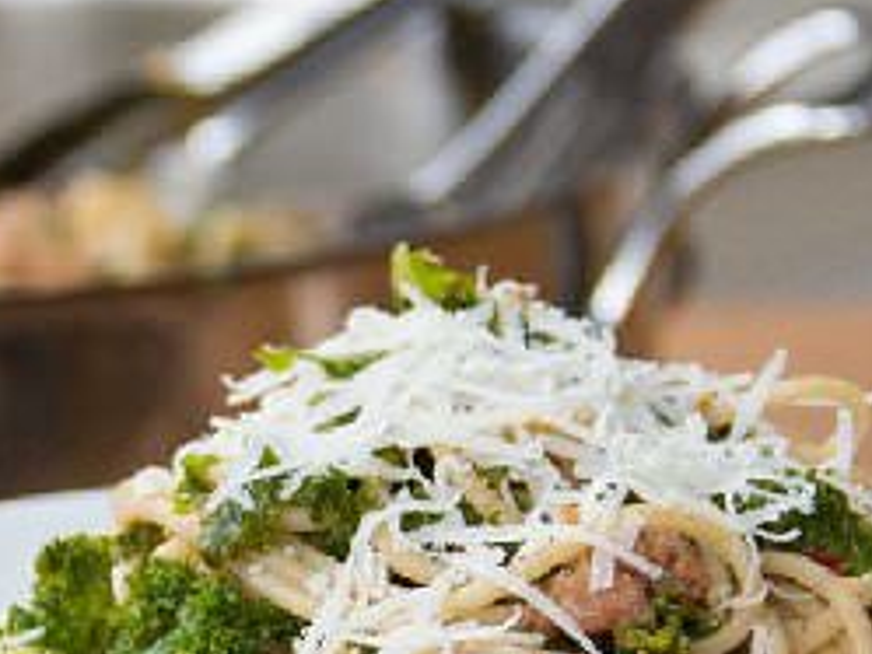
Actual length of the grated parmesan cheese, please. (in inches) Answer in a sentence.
End to end, the grated parmesan cheese spans about 3.1 inches.

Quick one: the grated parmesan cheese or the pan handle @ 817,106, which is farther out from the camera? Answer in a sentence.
Between the pan handle @ 817,106 and the grated parmesan cheese, the one lying at greater depth is the pan handle.

